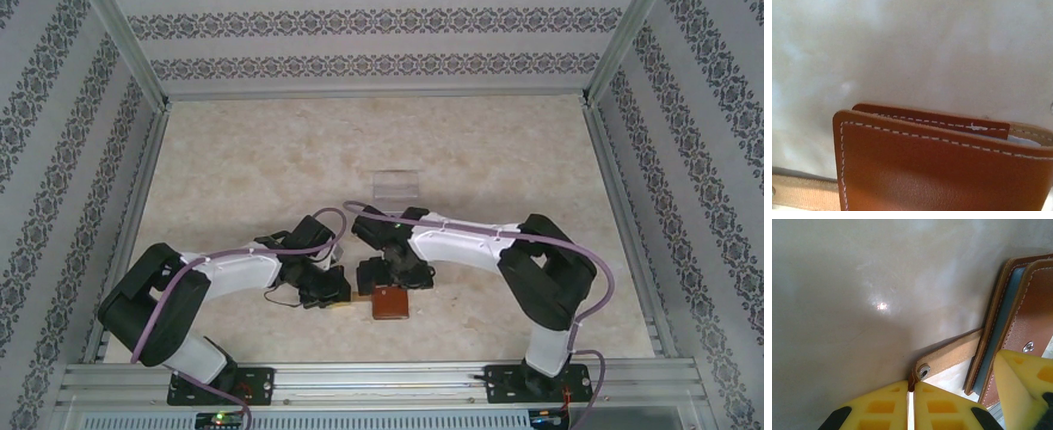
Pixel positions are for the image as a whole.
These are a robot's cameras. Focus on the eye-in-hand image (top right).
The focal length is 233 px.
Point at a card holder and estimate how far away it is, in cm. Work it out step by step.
Pixel: (946, 187)
Opposite edges: (838, 189), (1049, 189)
Size in pixels = 1049 - 838 = 211 px
Real size ≈ 7.4 cm
Depth = focal length · real size / size in pixels = 233 · 7.4 / 211 = 8.2 cm
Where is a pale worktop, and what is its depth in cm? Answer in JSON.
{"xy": [940, 45], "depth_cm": 7.5}
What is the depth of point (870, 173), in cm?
7.9
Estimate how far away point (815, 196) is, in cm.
11.0
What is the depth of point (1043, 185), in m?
0.072
